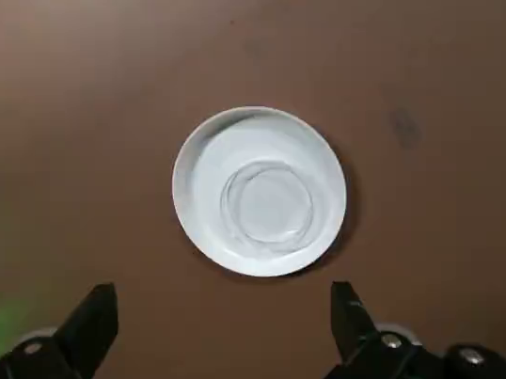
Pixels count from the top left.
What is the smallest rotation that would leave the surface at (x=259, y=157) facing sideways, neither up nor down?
Approx. 87 degrees

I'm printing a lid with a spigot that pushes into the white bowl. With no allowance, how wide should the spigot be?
Approx. 17.1 cm

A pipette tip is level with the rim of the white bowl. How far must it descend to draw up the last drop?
Approx. 1.2 cm

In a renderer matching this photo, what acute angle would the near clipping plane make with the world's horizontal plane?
Approx. 20 degrees

